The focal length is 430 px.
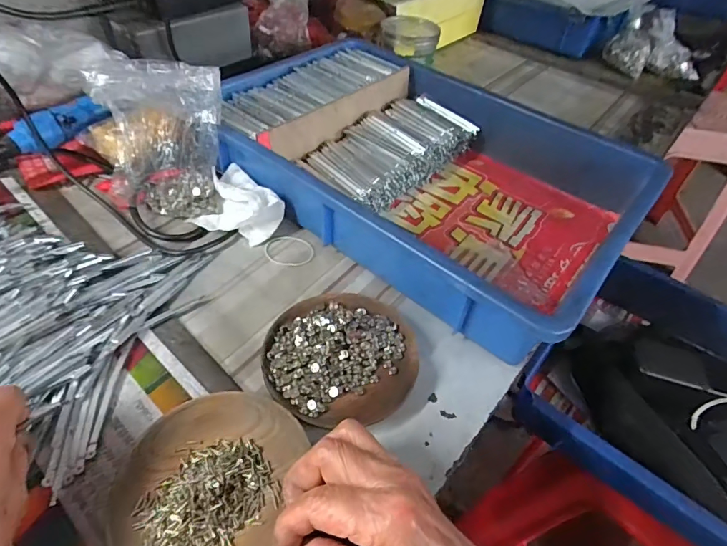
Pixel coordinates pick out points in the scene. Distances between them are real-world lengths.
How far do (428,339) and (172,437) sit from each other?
202mm

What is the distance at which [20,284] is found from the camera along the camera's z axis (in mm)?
325

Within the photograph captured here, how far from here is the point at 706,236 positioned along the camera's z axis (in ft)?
4.332

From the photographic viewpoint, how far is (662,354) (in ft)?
1.799

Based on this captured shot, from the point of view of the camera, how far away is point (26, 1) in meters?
0.483

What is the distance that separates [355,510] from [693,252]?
1540 millimetres

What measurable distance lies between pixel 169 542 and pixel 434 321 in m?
0.241

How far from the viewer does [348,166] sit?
1.529 ft

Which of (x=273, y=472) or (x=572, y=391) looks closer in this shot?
(x=273, y=472)

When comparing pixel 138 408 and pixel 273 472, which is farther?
pixel 138 408

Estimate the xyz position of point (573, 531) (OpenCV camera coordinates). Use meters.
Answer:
(0.426, 0.524, 0.882)

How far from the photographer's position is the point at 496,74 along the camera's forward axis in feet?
2.501

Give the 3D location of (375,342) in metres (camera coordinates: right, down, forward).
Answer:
(0.009, 0.054, 0.339)

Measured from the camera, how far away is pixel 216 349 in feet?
1.131

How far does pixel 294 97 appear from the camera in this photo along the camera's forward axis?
0.494 metres

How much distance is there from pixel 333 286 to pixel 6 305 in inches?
9.60

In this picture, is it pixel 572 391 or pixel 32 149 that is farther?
pixel 572 391

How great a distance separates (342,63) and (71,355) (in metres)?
0.447

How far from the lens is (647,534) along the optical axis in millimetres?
462

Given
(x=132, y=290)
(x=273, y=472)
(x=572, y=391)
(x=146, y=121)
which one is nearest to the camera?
(x=273, y=472)

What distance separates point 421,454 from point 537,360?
0.228 m

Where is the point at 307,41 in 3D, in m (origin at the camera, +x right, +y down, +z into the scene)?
(-0.082, -0.335, 0.631)

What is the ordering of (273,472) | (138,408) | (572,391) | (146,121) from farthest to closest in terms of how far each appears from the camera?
(572,391) > (146,121) > (138,408) > (273,472)
